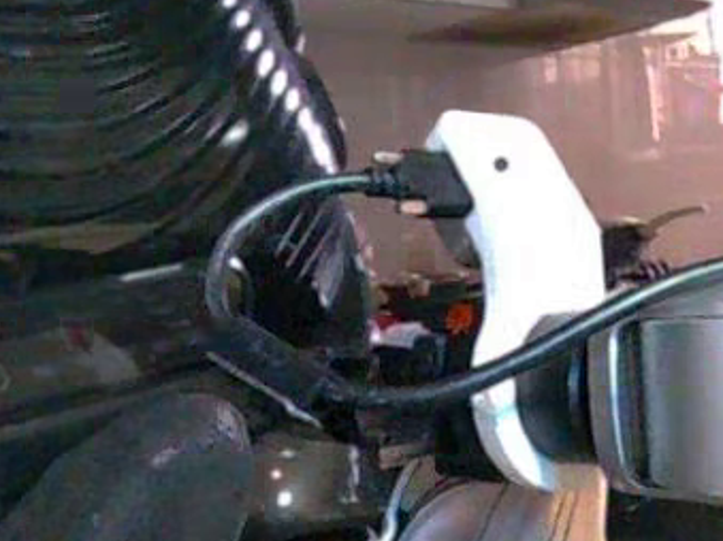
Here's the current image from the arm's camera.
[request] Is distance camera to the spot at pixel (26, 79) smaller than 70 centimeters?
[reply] yes
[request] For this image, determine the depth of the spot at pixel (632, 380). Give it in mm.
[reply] 219 millimeters
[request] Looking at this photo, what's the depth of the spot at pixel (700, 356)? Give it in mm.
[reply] 200 millimeters
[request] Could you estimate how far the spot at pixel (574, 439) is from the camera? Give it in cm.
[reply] 24 centimeters
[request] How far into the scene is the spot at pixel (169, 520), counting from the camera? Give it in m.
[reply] 0.08 meters
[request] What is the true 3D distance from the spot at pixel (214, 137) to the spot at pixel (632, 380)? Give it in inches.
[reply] 15 inches
